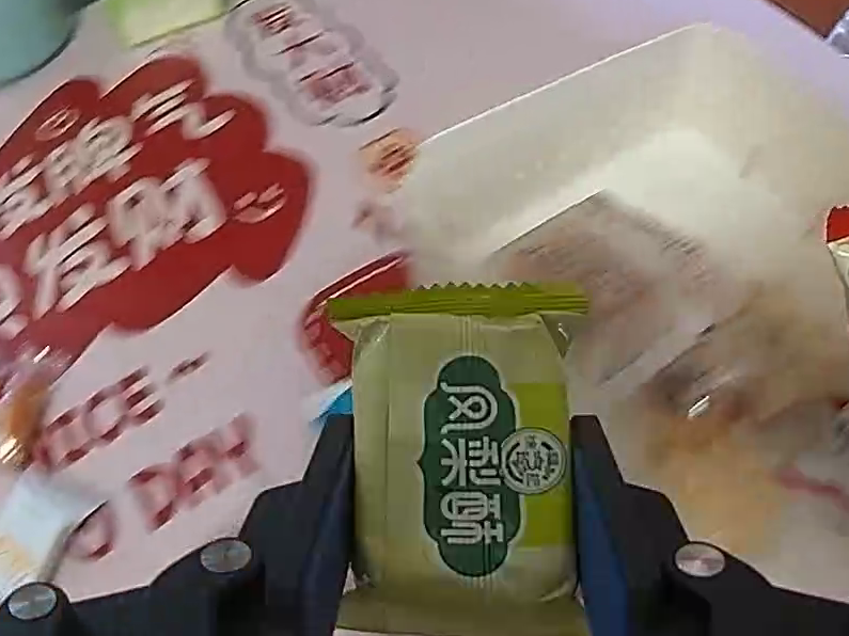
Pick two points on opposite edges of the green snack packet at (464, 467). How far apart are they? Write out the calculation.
Physical size ≈ 3.5 cm
Opposite edges: (355, 470), (572, 466)
Apparent size = √((572 - 355)² + (470 - 466)²) = 217 px
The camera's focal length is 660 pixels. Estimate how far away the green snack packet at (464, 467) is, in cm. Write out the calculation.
Depth = focal length × physical size / apparent size = 660 × 3.5 / 217 = 10.6 cm
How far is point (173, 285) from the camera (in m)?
0.363
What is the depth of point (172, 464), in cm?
29.8
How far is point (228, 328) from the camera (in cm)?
34.5
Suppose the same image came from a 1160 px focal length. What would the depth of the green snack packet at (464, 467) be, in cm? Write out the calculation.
Depth = focal length × physical size / apparent size = 1160 × 3.5 / 217 = 18.7 cm
